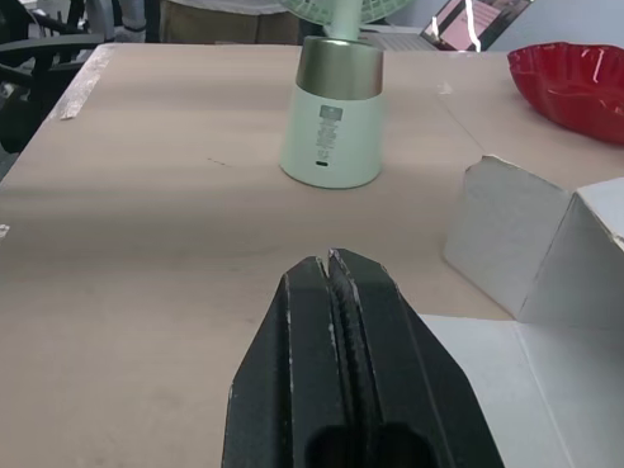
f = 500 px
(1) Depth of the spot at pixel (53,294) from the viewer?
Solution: 0.263 m.
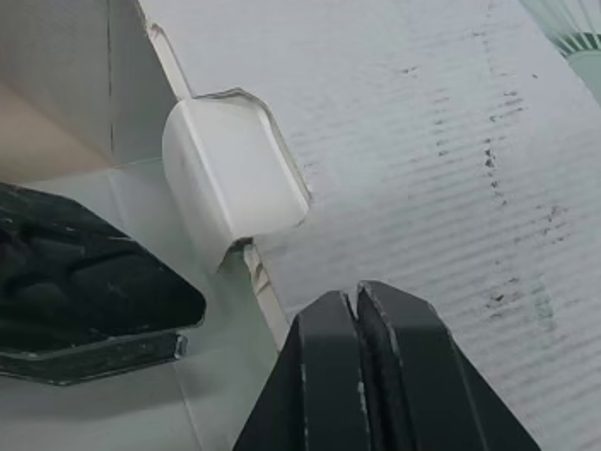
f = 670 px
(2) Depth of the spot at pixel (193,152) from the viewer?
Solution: 0.119 m.
